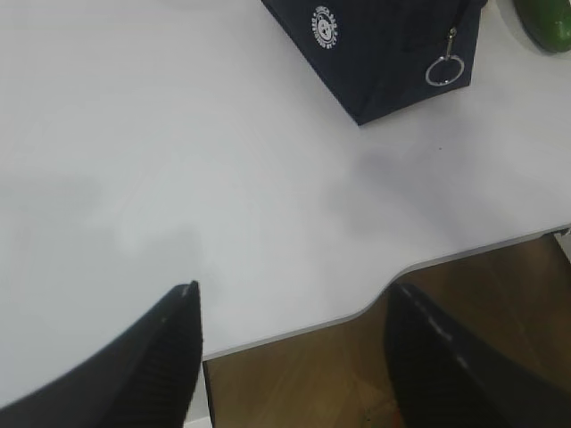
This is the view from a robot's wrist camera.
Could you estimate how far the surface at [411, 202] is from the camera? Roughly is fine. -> 14 inches
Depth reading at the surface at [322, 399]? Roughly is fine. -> 38 inches
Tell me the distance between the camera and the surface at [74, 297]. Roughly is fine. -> 14 inches
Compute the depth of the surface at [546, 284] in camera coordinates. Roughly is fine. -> 40 inches
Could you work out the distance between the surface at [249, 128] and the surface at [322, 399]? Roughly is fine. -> 29 inches
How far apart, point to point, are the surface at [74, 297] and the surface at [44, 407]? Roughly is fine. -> 12 inches
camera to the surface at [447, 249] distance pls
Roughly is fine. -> 14 inches
